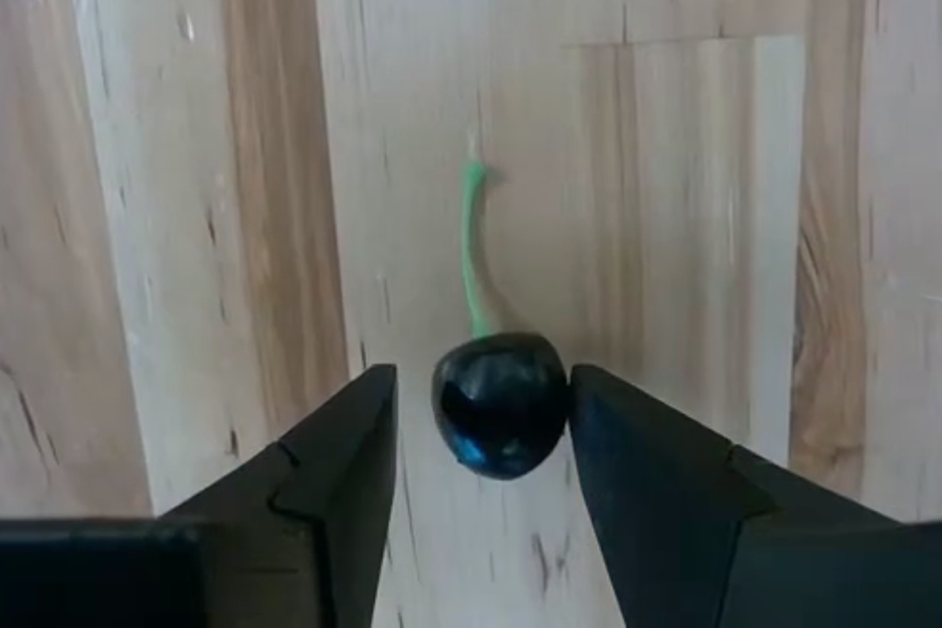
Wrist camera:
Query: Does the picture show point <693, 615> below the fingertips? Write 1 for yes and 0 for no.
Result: 1.
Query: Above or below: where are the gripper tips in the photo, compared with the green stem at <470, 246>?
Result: Below.
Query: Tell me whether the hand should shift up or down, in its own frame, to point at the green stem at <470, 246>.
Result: Up.
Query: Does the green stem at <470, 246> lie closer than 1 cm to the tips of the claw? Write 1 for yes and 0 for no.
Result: 0
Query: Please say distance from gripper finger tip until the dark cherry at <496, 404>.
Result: 0.6 cm.
